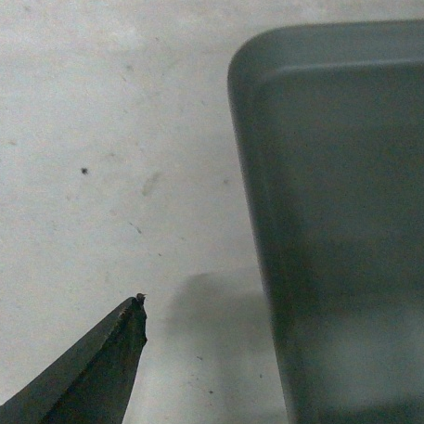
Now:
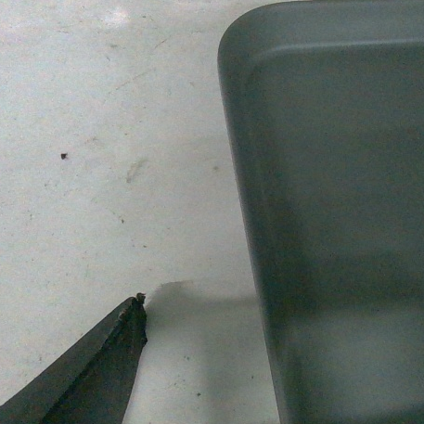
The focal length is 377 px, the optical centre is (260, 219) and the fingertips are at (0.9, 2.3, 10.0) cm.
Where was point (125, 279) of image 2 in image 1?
[142, 285]
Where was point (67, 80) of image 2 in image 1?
[86, 99]
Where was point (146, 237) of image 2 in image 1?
[161, 247]
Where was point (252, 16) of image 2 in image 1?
[260, 39]
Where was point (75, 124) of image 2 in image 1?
[94, 141]
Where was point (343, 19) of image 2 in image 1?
[346, 42]
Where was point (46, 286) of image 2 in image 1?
[70, 291]
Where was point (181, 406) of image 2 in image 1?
[195, 404]
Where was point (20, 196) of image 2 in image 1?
[45, 208]
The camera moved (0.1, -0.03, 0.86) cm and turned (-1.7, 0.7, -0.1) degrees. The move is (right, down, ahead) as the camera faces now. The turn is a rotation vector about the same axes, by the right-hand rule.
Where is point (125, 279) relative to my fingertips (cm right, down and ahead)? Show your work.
Same point in image 1: (142, 285)
Lens distortion: small
Corrected for the turn = (142, 285) rotated by (1.7, -0.7, 0.1) degrees = (137, 274)
Shift in x = 137 - 125 = 12 px
Pixels from centre = 137 - 260 = -123 px
Depth = (focal length × move right - pixels from centre × move ahead) / shift = (377 × 0.1 - (-123) × 0.86) / 12 = (37.7 - (-105.78)) / 12 = 143.48 / 12 = 12.0 cm
Right of the camera = (x - centre x) × depth / focal length = (125 - 260) × 12.0 / 377 = -4.3 cm
Down from the camera = (y - centre y) × depth / focal length = (279 - 219) × 12.0 / 377 = 1.9 cm
Offset = (right, down, depth) - fingertips = (-4.3, 1.9, 12.0) - (0.9, 2.3, 10.0) = (-5.2, -0.4, 2.0) cm
Between the fingers? no
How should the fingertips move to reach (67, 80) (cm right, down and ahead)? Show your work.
Same point in image 1: (86, 99)
Lens distortion: small
Corrected for the turn = (86, 99) rotated by (1.7, -0.7, 0.1) degrees = (79, 86)
Shift in x = 79 - 67 = 12 px
Pixels from centre = 79 - 260 = -181 px
Depth = (focal length × move right - pixels from centre × move ahead) / shift = (377 × 0.1 - (-181) × 0.86) / 12 = (37.7 - (-155.66)) / 12 = 193.36 / 12 = 16.1 cm
Right of the camera = (x - centre x) × depth / focal length = (67 - 260) × 16.1 / 377 = -8.2 cm
Down from the camera = (y - centre y) × depth / focal length = (80 - 219) × 16.1 / 377 = -5.9 cm
Offset = (right, down, depth) - fingertips = (-8.2, -5.9, 16.1) - (0.9, 2.3, 10.0) = (-9.1, -8.2, 6.1) cm
Between the fingers? no
